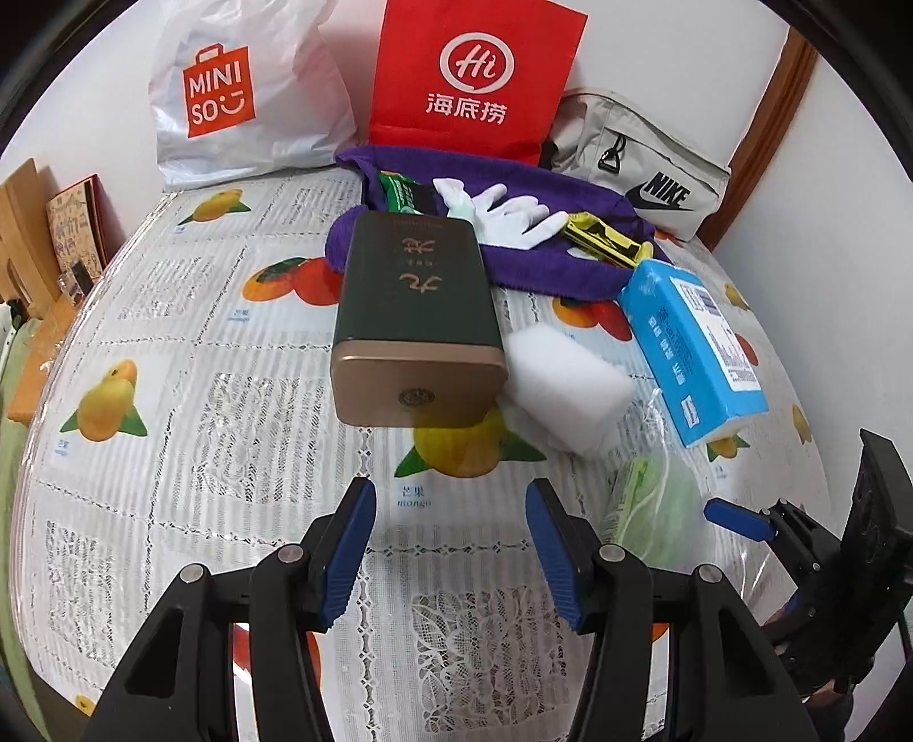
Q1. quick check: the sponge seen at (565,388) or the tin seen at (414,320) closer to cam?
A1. the tin

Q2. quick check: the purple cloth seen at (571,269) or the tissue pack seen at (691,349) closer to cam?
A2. the tissue pack

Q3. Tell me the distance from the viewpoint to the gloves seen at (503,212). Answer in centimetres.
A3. ~31.4 cm

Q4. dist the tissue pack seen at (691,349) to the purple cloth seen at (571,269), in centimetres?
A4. ~11.4 cm

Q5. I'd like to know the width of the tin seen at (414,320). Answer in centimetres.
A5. ~7.5 cm

